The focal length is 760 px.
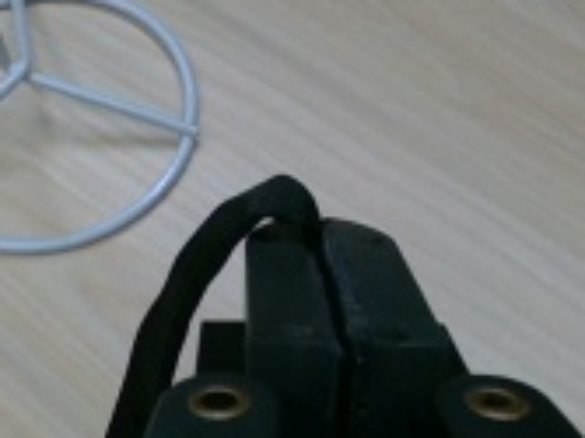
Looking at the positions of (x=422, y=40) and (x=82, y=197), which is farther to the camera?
(x=422, y=40)

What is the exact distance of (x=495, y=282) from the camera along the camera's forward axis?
0.312 m

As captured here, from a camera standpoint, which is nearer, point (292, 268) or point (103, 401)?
point (292, 268)

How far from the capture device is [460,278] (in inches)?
12.27

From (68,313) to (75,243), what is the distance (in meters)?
0.029

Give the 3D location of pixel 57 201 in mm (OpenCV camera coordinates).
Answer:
(-98, -7, 310)

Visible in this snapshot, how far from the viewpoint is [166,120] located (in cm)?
32.4

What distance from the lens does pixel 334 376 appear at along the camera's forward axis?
7.9 centimetres

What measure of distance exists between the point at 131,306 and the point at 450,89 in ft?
0.574

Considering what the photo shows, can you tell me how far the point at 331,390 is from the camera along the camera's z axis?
0.259 ft

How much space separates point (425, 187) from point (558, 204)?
0.057 metres

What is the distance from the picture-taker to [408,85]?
35.3cm

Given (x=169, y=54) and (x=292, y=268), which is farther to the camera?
(x=169, y=54)

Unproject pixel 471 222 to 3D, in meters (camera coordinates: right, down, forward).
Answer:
(0.074, 0.002, 0.324)

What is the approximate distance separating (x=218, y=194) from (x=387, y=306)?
0.781 feet

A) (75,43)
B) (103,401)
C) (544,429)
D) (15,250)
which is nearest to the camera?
(544,429)

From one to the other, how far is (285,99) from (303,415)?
0.275 meters

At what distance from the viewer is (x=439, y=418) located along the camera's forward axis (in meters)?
0.071

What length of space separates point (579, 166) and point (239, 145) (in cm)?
14.9

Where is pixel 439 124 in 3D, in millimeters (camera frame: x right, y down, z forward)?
(65, -42, 345)

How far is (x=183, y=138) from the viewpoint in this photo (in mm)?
325

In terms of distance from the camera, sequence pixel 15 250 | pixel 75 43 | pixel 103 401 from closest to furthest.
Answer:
1. pixel 103 401
2. pixel 15 250
3. pixel 75 43

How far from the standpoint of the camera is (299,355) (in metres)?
0.078
